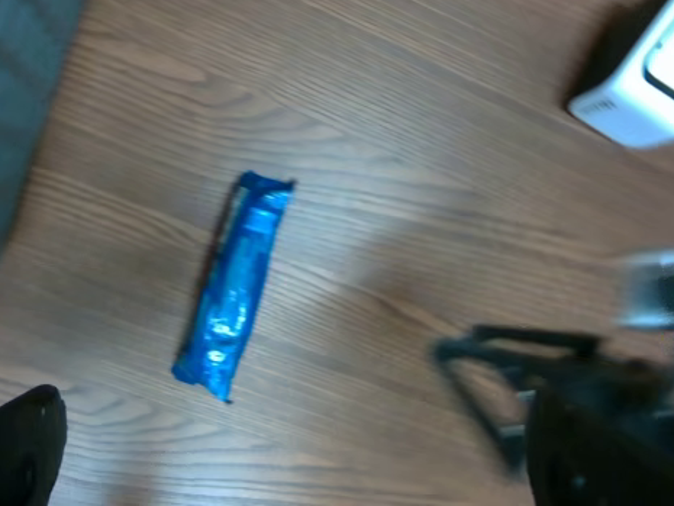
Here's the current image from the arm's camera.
**Ignoring left-right and up-down, how far ahead of the fingers along the tool axis is the blue packet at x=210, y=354? Use centimeters. Round it.**
about 23 cm

**How far does the blue packet sit to either side of the jaws? Use centimeters. Round it.**
left 6 cm

